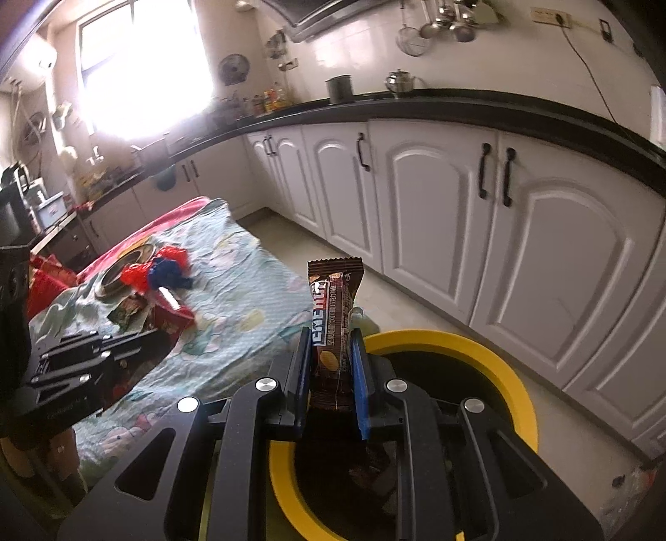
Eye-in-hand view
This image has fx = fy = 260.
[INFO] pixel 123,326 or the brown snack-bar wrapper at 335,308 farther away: pixel 123,326
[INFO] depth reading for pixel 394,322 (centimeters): 94.6
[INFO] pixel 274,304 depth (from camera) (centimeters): 30.5
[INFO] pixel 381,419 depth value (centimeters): 6.9
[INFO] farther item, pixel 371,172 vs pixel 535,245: pixel 371,172
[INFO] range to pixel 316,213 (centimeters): 122.5
